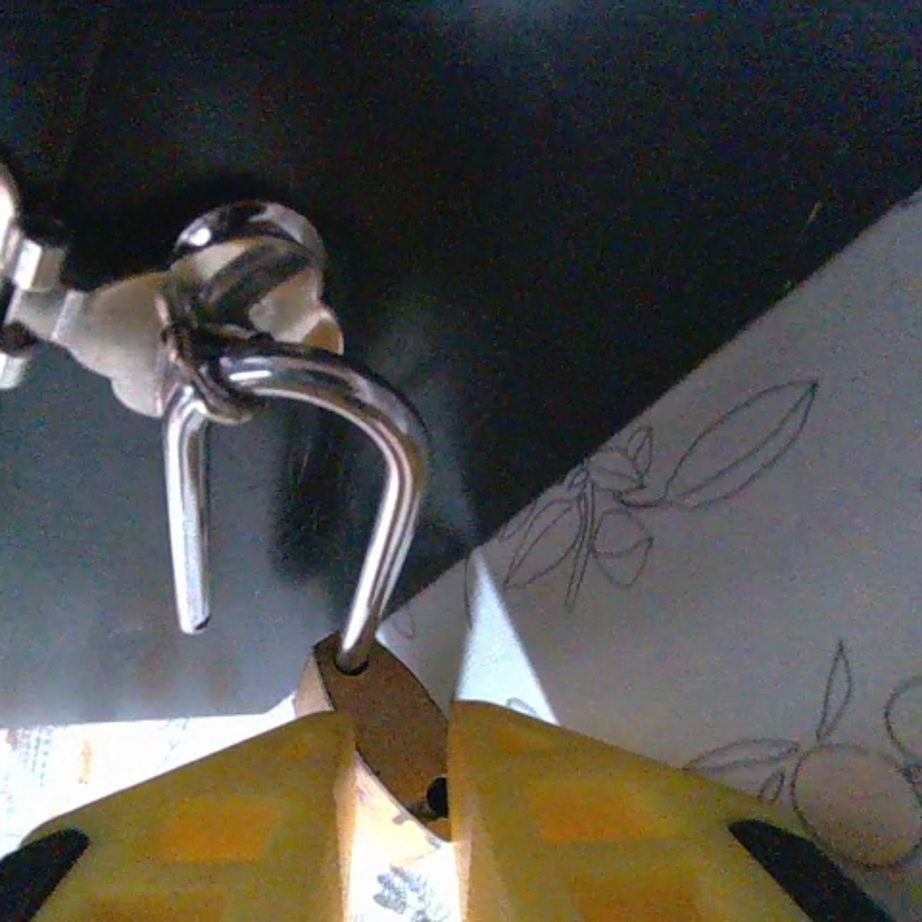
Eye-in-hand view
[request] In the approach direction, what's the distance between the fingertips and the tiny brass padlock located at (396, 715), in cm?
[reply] Close to 1.4 cm.
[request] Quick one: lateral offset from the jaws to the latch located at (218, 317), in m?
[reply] It comes to 0.017 m left.
